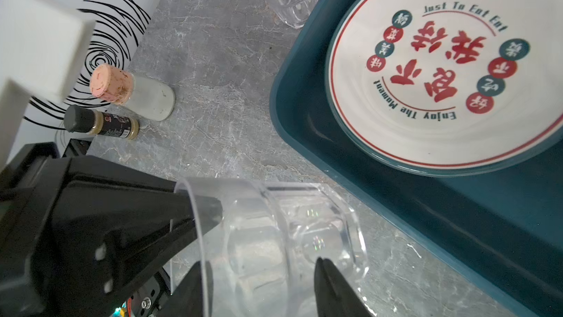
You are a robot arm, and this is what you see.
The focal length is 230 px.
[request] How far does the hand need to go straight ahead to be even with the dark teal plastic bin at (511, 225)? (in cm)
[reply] Approx. 8.6 cm
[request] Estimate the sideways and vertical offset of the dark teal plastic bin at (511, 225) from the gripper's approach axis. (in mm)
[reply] 220 mm right, then 68 mm down
